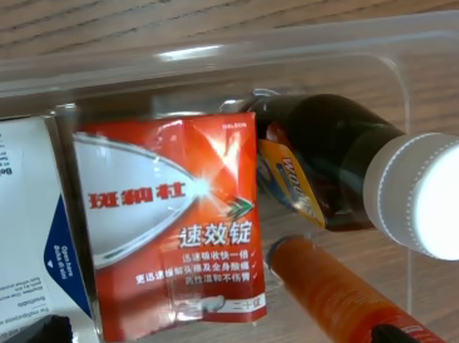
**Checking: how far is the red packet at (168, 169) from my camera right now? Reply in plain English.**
The depth is 0.153 m.

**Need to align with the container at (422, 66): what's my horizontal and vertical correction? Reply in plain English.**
Needs 0.107 m right and 0.039 m up to point at the container.

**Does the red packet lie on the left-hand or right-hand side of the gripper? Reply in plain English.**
Left, I think.

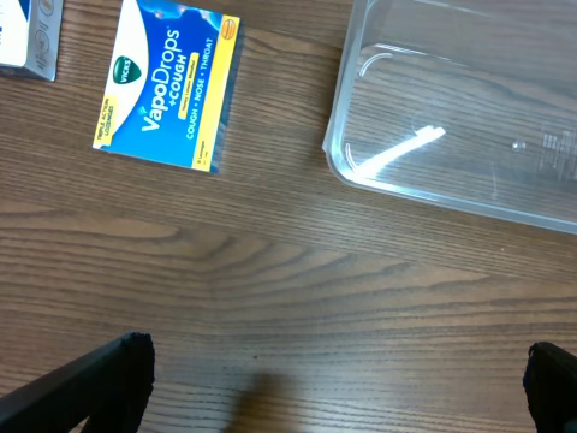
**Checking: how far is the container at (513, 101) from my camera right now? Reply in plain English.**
The depth is 0.323 m.

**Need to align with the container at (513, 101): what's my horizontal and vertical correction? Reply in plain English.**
Needs 0.147 m right and 0.016 m up to point at the container at (513, 101).

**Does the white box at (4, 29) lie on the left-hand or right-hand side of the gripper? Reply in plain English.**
Left, I think.

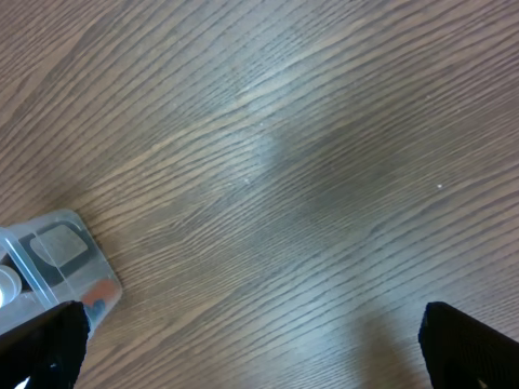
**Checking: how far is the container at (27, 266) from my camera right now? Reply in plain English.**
The depth is 0.270 m.

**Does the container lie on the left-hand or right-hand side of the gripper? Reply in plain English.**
Left, I think.

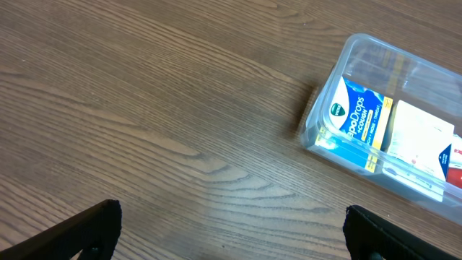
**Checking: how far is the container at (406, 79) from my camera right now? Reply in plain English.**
The depth is 0.290 m.

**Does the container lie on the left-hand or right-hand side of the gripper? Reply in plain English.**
Right, I think.

